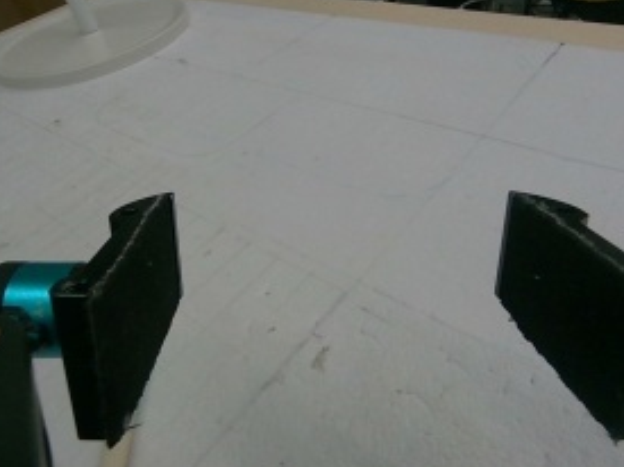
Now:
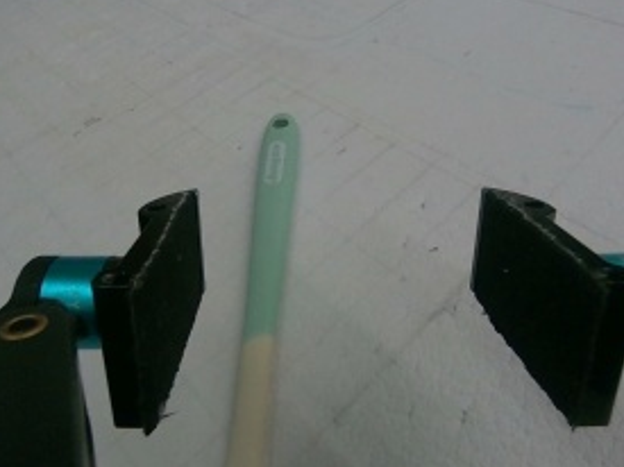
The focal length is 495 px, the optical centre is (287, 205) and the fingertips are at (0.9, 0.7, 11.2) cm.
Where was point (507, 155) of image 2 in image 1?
[337, 242]
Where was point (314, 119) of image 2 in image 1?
[188, 227]
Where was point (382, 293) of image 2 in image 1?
[227, 371]
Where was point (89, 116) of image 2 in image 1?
out of view
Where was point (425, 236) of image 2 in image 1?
[266, 319]
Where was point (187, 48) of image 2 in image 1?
[89, 173]
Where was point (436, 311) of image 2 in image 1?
[268, 381]
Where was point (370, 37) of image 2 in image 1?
[241, 150]
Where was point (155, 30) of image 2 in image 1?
[63, 159]
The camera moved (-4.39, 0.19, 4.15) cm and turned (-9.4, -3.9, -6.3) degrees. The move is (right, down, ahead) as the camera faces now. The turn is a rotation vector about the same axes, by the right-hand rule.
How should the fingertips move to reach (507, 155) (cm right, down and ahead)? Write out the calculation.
Same point in image 1: (337, 242)
Lens distortion: small
Corrected for the turn = (337, 242) rotated by (9.4, 3.9, 6.3) degrees = (371, 168)
Parallax in x = 371 - 507 = -136 px
Pixels from centre = 371 - 287 = 84 px
Depth = (focal length · move right - pixels from centre · move ahead) / parallax = (495 · (-4.39) - 84 · 4.15) / (-136) = (-2173.05 - 348.6) / (-136) = -2521.65 / (-136) = 18.5 cm
Right of the camera = (x - centre x) · depth / focal length = (507 - 287) · 18.5 / 495 = 8.2 cm
Down from the camera = (y - centre y) · depth / focal length = (155 - 205) · 18.5 / 495 = -1.9 cm
Offset = (right, down, depth) - fingertips = (8.2, -1.9, 18.5) - (0.9, 0.7, 11.2) = (7.3, -2.6, 7.3) cm
Between the fingers? no
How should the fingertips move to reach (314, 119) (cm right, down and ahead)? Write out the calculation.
Same point in image 1: (188, 227)
Lens distortion: small
Corrected for the turn = (188, 227) rotated by (9.4, 3.9, 6.3) degrees = (225, 137)
Parallax in x = 225 - 314 = -89 px
Pixels from centre = 225 - 287 = -62 px
Depth = (focal length · move right - pixels from centre · move ahead) / parallax = (495 · (-4.39) - (-62) · 4.15) / (-89) = (-2173.05 - (-257.3)) / (-89) = -1915.75 / (-89) = 21.5 cm
Right of the camera = (x - centre x) · depth / focal length = (314 - 287) · 21.5 / 495 = 1.2 cm
Down from the camera = (y - centre y) · depth / focal length = (119 - 205) · 21.5 / 495 = -3.7 cm
Offset = (right, down, depth) - fingertips = (1.2, -3.7, 21.5) - (0.9, 0.7, 11.2) = (0.3, -4.4, 10.3) cm
Between the fingers? no
